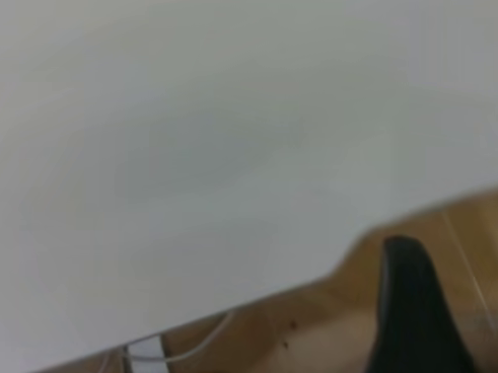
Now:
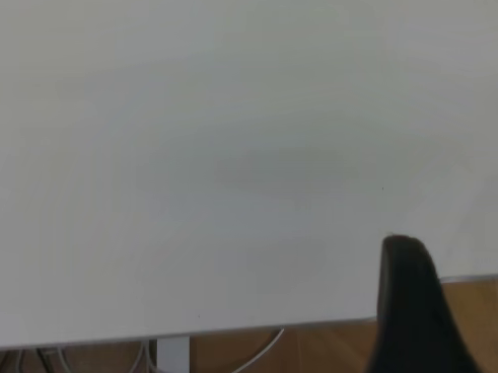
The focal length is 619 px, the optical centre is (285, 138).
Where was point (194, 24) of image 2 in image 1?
[71, 14]
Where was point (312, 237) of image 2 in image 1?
[244, 212]
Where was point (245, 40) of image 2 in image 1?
[131, 20]
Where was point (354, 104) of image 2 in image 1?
[259, 67]
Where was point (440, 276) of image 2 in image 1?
[375, 221]
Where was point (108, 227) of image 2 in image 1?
[27, 251]
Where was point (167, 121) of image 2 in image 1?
[66, 124]
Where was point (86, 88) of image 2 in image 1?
out of view
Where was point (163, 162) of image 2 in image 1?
[72, 170]
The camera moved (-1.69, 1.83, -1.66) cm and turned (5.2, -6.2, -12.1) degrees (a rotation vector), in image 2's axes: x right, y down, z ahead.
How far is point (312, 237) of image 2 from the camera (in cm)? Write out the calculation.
Same point in image 1: (244, 212)
Lens distortion: small
With the camera's turn undone = (244, 212) rotated by (-5.2, 6.2, 12.1) degrees = (290, 266)
Parallax in y = 266 - 237 = 29 px
Pixels from centre = 266 - 138 = 128 px
Depth = (focal length × move down - pixels from centre × move ahead) / parallax = (619 × 1.83 - 128 × (-1.66)) / 29 = (1132.77 - (-212.48)) / 29 = 1345.25 / 29 = 46.4 cm
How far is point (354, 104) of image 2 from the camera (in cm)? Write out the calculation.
Same point in image 1: (259, 67)
Lens distortion: small
With the camera's turn undone = (259, 67) rotated by (-5.2, 6.2, 12.1) degrees = (335, 126)
Parallax in y = 126 - 104 = 22 px
Pixels from centre = 126 - 138 = -12 px
Depth = (focal length × move down - pixels from centre × move ahead) / parallax = (619 × 1.83 - (-12) × (-1.66)) / 22 = (1132.77 - 19.92) / 22 = 1112.85 / 22 = 50.6 cm
